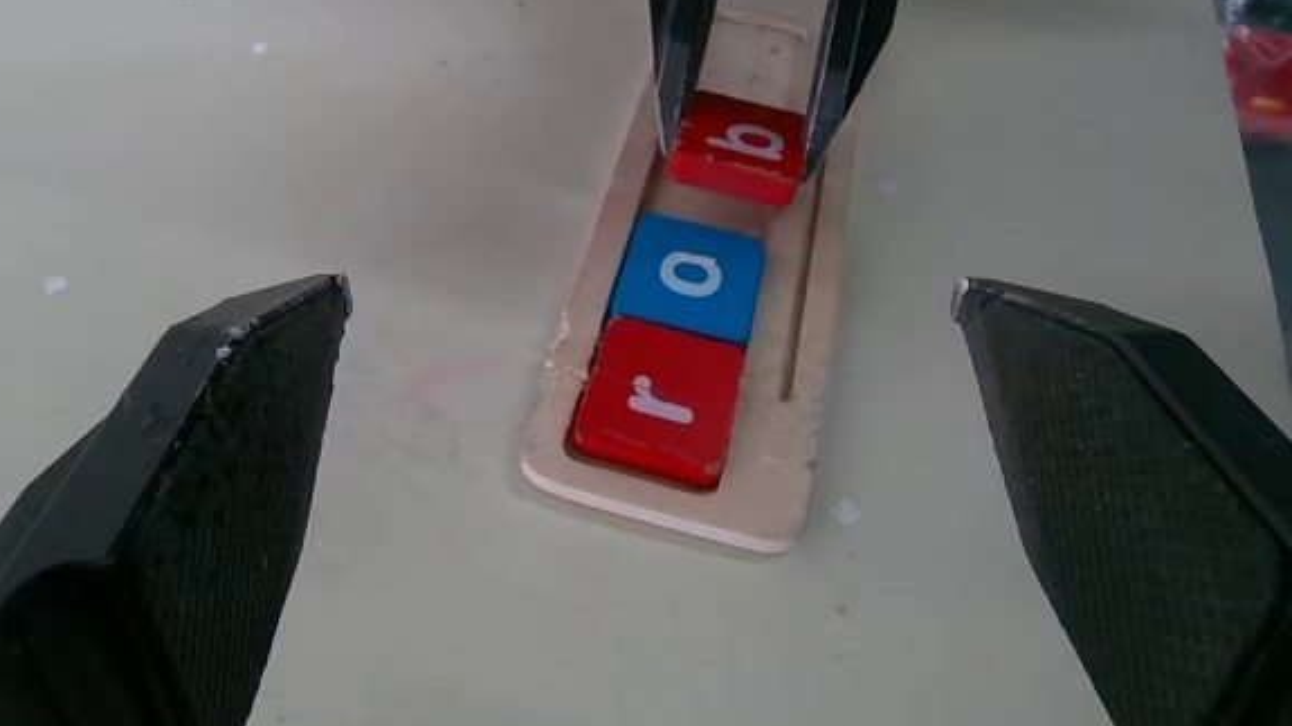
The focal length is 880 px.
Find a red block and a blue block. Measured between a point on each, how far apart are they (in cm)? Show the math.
Red block: at (659, 398), depth ≈ 17.9 cm
Blue block: at (690, 275), depth ≈ 19.9 cm
Gap in the image plane ≈ 2.6 cm
Depth gap = 19.9 - 17.9 = 2.0 cm
Distance = √(gap in the image plane² + depth gap²) = √(2.6² + 2.0²) = 3.3 cm
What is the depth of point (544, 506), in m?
0.17
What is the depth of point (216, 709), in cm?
6.7
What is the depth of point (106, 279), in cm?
19.8
